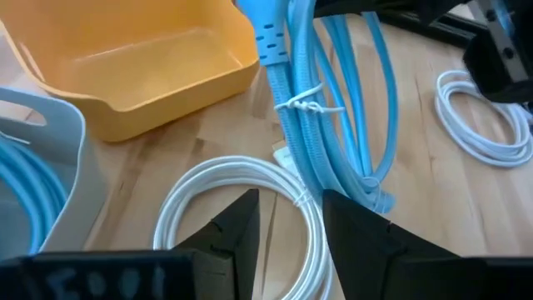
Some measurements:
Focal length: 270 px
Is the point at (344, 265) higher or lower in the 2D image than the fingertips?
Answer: lower
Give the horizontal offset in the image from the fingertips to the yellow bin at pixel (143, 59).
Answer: 15.2 cm to the left
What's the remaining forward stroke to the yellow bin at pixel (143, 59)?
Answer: roughly 22.3 cm
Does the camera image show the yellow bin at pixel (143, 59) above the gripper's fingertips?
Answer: yes
